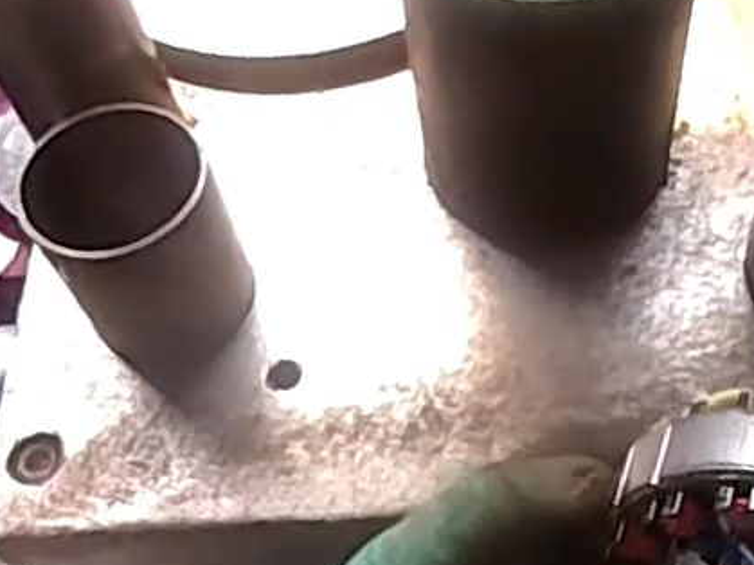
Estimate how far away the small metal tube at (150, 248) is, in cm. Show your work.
Edge pixels: (62, 121), (226, 349)
Actual span: about 11.0 cm
Span in pixels = sqrt((226 - 62)^2 + (349 - 121)^2) = 281 px
Focal length: about 1130 px
Distance = focal length * actual span / span in pixels = 1130 * 11.0 / 281 = 44.2 cm
